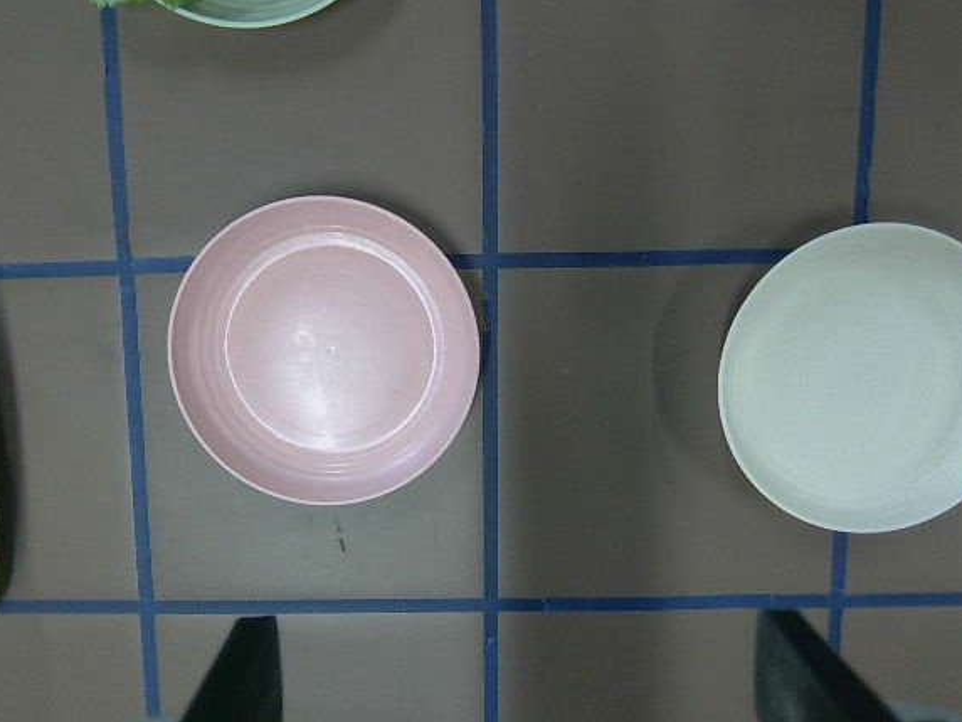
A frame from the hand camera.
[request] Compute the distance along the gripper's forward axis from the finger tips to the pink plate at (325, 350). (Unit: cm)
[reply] Approx. 37.0 centimeters.
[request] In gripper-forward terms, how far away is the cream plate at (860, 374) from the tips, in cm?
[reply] 36.2 centimeters ahead.
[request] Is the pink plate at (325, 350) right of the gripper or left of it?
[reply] Pretty sure it's left.
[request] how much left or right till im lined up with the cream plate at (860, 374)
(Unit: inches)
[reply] About 10.1 inches to the right.
